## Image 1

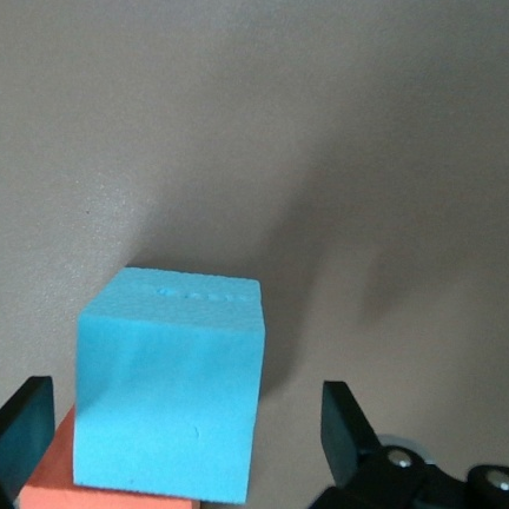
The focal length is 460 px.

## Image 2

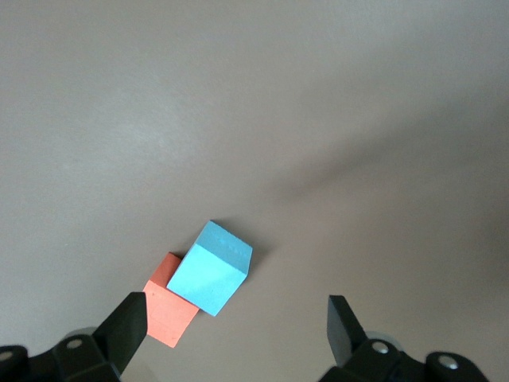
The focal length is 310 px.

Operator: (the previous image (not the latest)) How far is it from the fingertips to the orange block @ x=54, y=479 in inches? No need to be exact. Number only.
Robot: 2
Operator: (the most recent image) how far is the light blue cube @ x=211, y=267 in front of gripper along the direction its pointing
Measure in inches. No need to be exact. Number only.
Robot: 5
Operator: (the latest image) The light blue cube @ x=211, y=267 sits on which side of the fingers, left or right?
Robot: left
